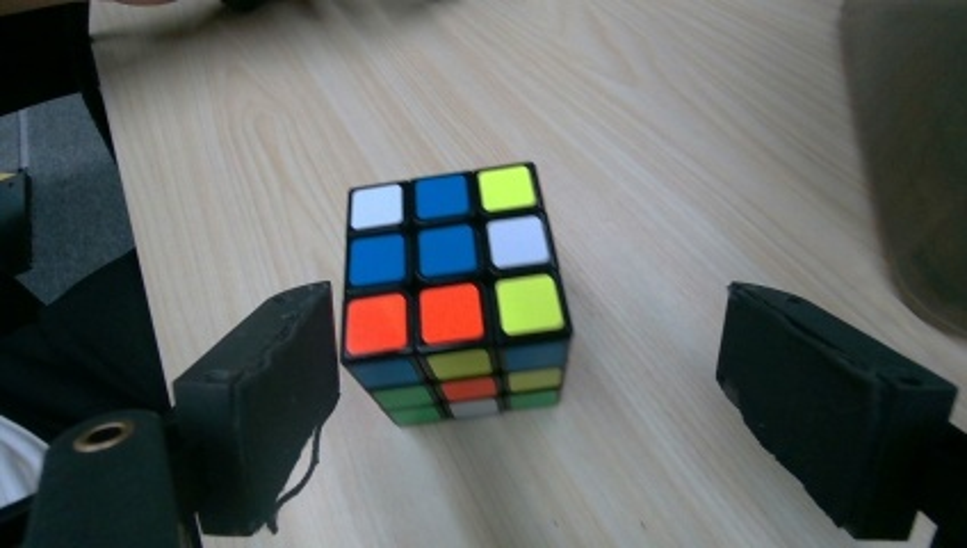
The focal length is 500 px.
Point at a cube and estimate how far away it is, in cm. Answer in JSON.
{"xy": [454, 293], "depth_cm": 12.6}
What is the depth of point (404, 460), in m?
0.16
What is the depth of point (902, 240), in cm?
18.0
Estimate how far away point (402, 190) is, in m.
0.15
